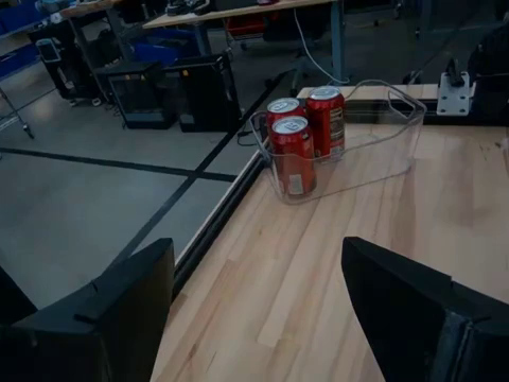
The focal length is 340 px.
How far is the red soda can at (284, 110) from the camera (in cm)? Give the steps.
Real size ≈ 6.2 cm
Endpoints: (266, 122), (298, 102)
Size in pixels = √((298 - 266)² + (122 - 102)²) = 38 px
Depth = focal length × real size / size in pixels = 340 × 6.2 / 38 = 55.5 cm
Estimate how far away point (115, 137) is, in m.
3.228
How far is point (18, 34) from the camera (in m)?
5.069
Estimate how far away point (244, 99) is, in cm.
305.8
